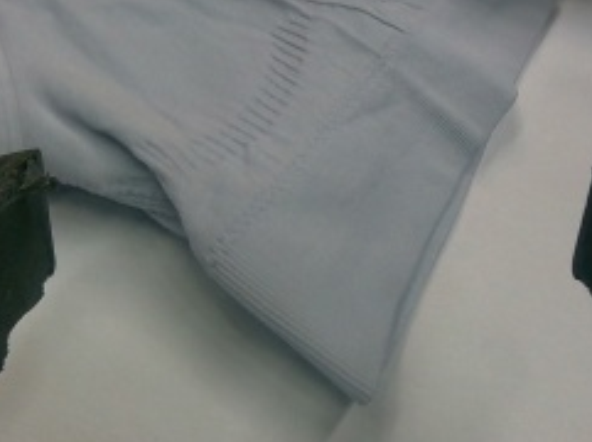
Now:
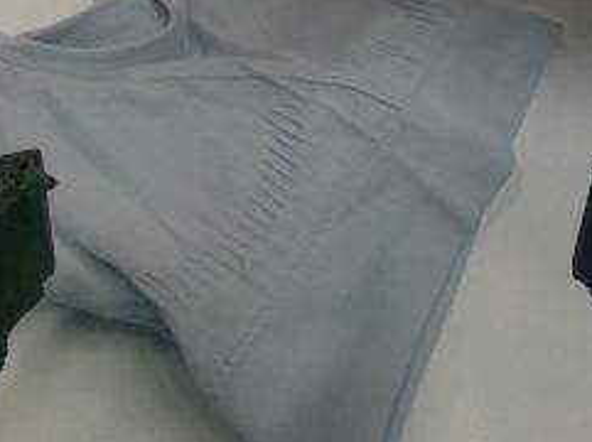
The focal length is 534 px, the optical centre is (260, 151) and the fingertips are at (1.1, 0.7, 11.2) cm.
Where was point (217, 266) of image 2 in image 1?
[219, 148]
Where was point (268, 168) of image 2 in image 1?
[273, 73]
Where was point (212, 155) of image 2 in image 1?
[216, 59]
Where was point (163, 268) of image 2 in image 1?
[164, 140]
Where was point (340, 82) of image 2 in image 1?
[346, 3]
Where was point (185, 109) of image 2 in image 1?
[189, 20]
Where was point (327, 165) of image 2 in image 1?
[333, 74]
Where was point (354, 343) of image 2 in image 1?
[359, 237]
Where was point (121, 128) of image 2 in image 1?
[123, 30]
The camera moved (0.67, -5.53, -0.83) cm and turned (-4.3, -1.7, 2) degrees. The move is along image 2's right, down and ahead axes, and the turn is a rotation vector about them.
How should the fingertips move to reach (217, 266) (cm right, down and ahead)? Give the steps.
In image 1: (219, 148)
Lens distortion: small
Without the rotation = (219, 148) rotated by (4.3, 1.7, -2) degrees = (234, 109)
Disparity in y = 109 - 266 = -157 px
Pixels from centre = 109 - 151 = -42 px
Depth = (focal length × move down - pixels from centre × move ahead) / disparity = (534 × (-5.53) - (-42) × (-0.83)) / (-157) = (-2953.02 - 34.86) / (-157) = -2987.88 / (-157) = 19.0 cm
Right of the camera = (x - centre x) × depth / focal length = (217 - 260) × 19.0 / 534 = -1.5 cm
Down from the camera = (y - centre y) × depth / focal length = (266 - 151) × 19.0 / 534 = 4.1 cm
Offset = (right, down, depth) - fingertips = (-1.5, 4.1, 19.0) - (1.1, 0.7, 11.2) = (-2.6, 3.4, 7.8) cm
Between the fingers? no
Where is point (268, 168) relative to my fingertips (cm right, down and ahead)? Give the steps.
In image 1: (273, 73)
Lens distortion: small
Without the rotation = (273, 73) rotated by (4.3, 1.7, -2) degrees = (286, 31)
Disparity in y = 31 - 168 = -137 px
Pixels from centre = 31 - 151 = -120 px
Depth = (focal length × move down - pixels from centre × move ahead) / disparity = (534 × (-5.53) - (-120) × (-0.83)) / (-137) = (-2953.02 - 99.6) / (-137) = -3052.62 / (-137) = 22.3 cm
Right of the camera = (x - centre x) × depth / focal length = (268 - 260) × 22.3 / 534 = 0.3 cm
Down from the camera = (y - centre y) × depth / focal length = (168 - 151) × 22.3 / 534 = 0.7 cm
Offset = (right, down, depth) - fingertips = (0.3, 0.7, 22.3) - (1.1, 0.7, 11.2) = (-0.8, 0.0, 11.1) cm
Between the fingers? no
